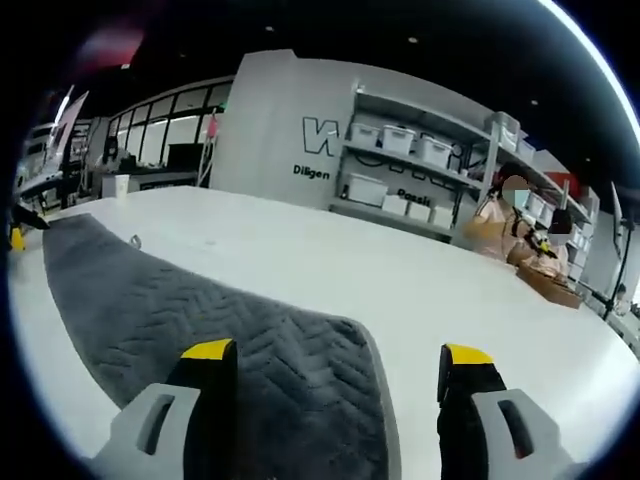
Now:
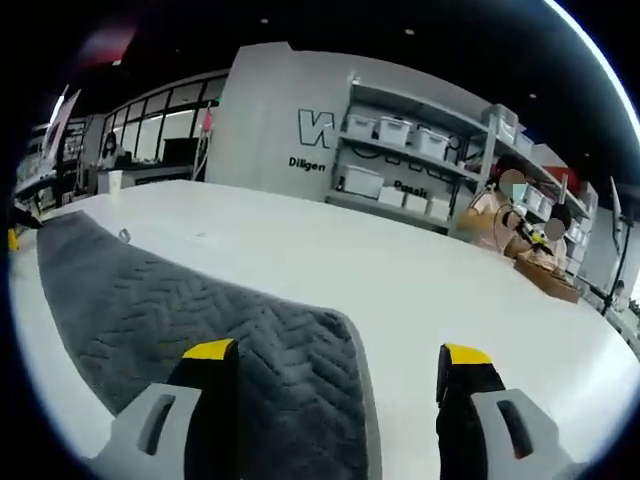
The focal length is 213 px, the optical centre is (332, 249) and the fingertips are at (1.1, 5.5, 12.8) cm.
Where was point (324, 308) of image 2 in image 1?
[339, 316]
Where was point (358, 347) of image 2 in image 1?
[373, 352]
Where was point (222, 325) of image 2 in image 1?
[244, 333]
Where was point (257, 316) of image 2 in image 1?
[278, 325]
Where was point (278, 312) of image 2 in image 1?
[298, 321]
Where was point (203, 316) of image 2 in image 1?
[225, 325]
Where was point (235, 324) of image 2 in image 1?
[257, 332]
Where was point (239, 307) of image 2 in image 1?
[260, 316]
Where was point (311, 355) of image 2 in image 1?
[331, 360]
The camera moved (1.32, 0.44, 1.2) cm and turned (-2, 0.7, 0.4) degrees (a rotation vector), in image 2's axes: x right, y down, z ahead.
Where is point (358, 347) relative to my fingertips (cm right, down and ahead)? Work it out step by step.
In image 1: (373, 352)
Lens distortion: too large to triangulate
Depth by eye ≈ 14.9 cm
Right of the camera ≈ 2.0 cm
Down from the camera ≈ 7.5 cm
From the fingertips = (right, down, depth) − fingertips = (2.0, 7.5, 14.9) − (1.1, 5.5, 12.8) = (0.9, 2.0, 2.1) cm
Is that point where the fingertips would close? no
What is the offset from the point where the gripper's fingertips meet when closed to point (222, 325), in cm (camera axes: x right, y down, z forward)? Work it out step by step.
In image 1: (244, 333)
Lens distortion: too large to triangulate
Depth by eye ≈ 14.1 cm
Right of the camera ≈ -8.5 cm
Down from the camera ≈ 5.9 cm
From the fingertips = (right, down, depth) − fingertips = (-8.5, 5.9, 14.1) − (1.1, 5.5, 12.8) = (-9.6, 0.4, 1.3) cm
Is that point where the fingertips would close? no
